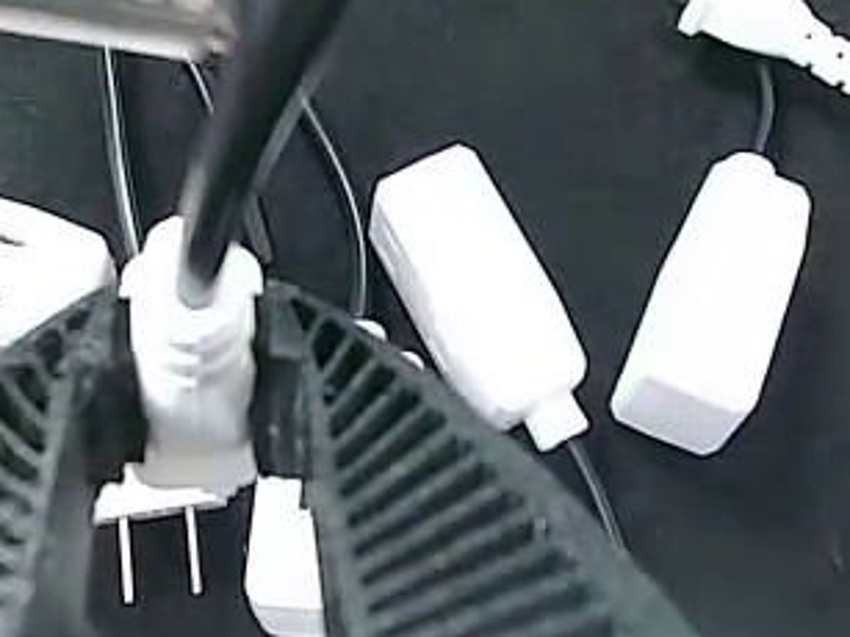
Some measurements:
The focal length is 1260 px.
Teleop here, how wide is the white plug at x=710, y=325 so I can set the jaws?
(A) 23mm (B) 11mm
A
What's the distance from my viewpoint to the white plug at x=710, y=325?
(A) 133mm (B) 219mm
B
